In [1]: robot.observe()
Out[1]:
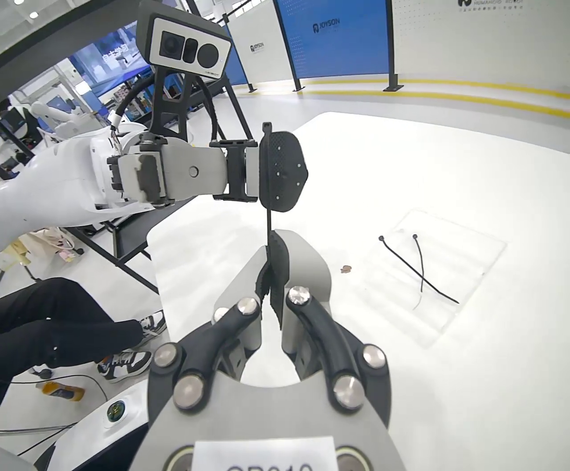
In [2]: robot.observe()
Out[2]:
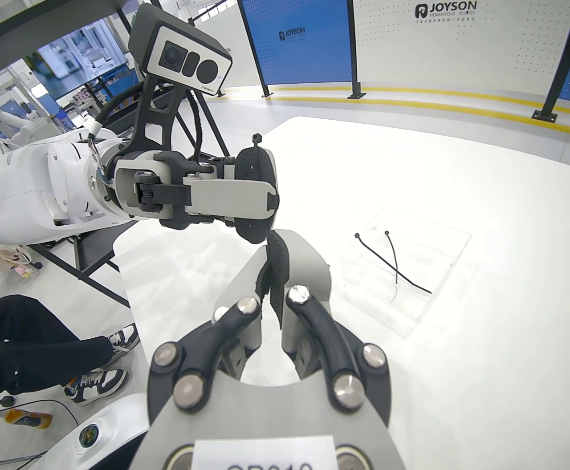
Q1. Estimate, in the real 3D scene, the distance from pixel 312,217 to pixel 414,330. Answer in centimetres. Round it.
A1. 20 cm.

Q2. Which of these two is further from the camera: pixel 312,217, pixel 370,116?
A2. Pixel 370,116.

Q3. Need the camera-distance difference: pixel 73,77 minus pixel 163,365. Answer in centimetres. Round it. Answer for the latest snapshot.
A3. 238 cm.

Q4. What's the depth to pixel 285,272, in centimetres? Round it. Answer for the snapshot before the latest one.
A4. 9 cm.

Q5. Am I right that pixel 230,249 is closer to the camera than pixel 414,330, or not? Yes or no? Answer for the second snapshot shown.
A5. No.

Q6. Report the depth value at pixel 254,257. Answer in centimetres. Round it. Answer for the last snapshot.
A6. 10 cm.

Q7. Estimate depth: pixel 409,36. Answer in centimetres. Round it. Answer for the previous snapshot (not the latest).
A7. 132 cm.

